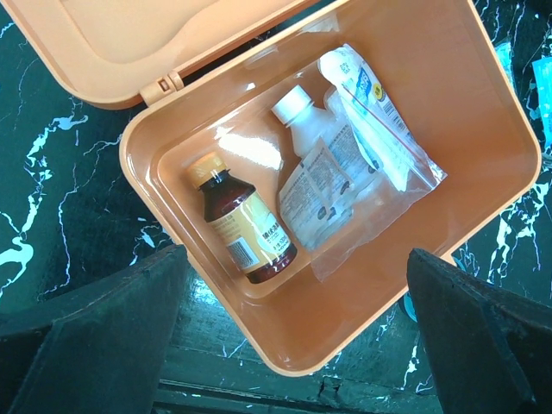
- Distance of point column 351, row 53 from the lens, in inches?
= 11.6
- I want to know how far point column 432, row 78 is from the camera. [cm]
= 26.8
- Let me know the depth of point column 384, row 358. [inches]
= 13.7
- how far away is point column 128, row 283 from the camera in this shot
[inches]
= 4.1
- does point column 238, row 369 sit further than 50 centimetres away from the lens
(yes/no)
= no
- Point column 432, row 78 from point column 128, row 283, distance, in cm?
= 25.4
